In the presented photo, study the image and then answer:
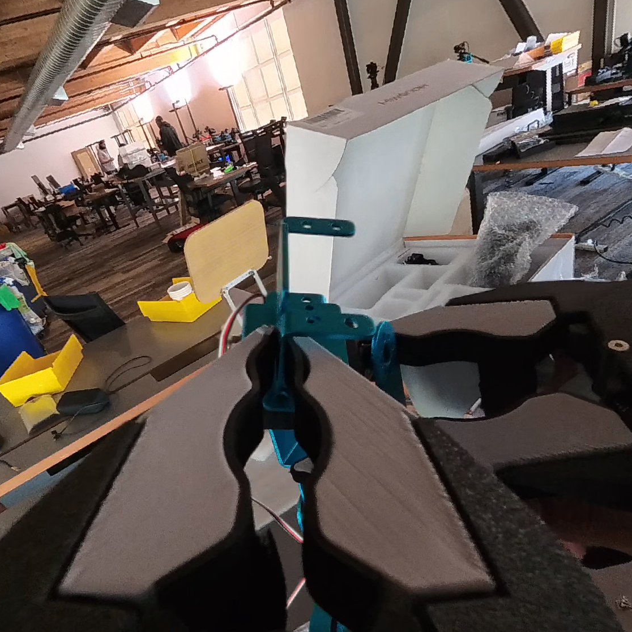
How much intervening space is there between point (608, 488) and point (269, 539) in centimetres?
39.0

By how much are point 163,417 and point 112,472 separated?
17mm

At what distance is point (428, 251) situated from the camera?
851 millimetres

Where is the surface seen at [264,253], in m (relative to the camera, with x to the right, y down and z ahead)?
(-0.190, -0.201, 1.622)

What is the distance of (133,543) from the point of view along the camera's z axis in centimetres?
6.4

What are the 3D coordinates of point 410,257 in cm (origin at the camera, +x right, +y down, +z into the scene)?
(16.3, -9.5, 84.7)

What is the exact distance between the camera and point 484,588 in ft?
0.201

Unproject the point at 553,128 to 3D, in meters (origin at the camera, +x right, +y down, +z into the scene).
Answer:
(1.343, -1.038, 2.895)

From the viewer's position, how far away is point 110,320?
195.9cm

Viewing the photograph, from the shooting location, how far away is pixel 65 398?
135.3 centimetres

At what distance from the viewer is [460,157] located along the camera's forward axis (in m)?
0.761

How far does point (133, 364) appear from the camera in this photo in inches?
61.59

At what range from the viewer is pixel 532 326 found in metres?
0.180

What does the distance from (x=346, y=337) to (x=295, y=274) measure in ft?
1.495

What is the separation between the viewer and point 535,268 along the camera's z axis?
698mm
